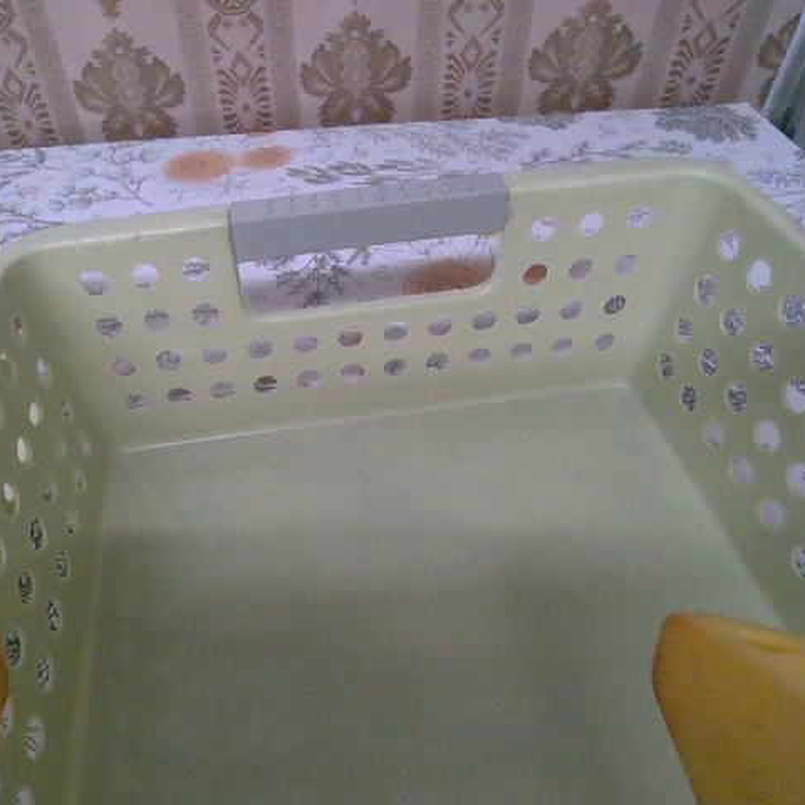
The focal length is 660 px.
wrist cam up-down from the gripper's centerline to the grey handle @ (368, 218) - up by 0.041m
